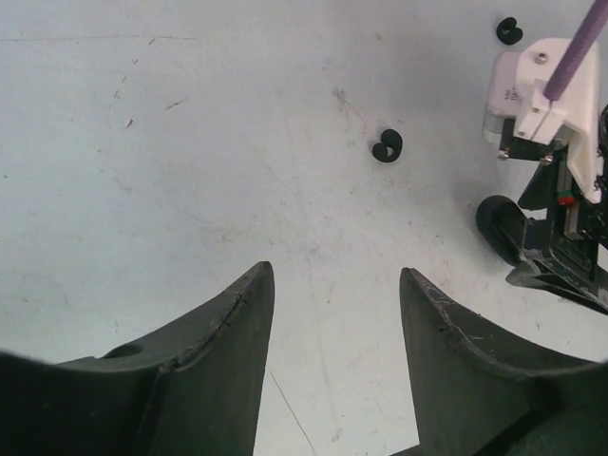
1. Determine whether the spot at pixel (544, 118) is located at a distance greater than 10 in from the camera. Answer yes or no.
no
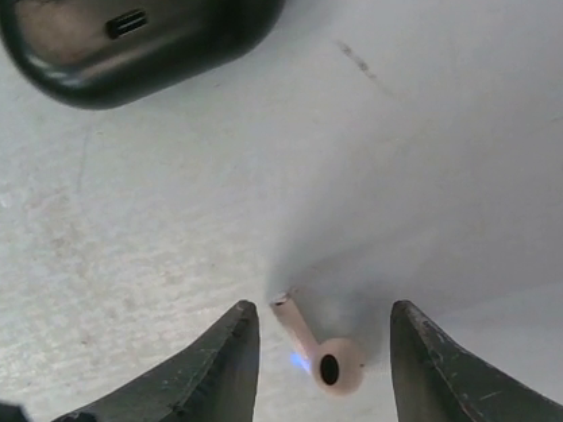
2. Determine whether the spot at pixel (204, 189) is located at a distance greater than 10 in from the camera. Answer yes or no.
no
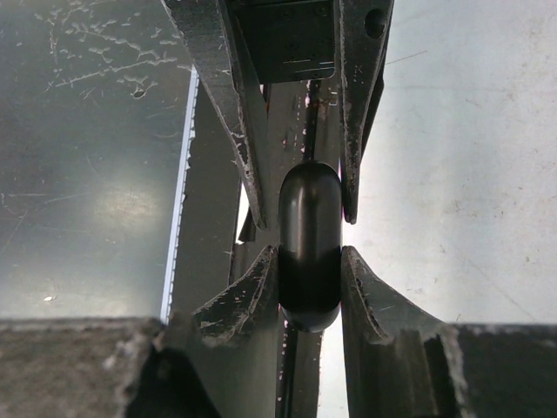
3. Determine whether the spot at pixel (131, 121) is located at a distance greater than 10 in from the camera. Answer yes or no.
yes
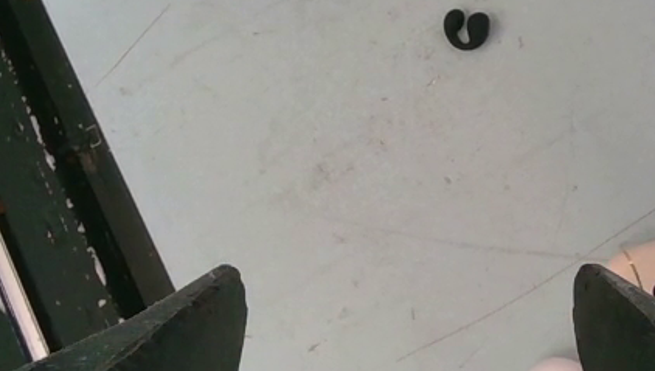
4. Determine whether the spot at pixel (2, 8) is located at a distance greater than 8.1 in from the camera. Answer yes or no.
yes
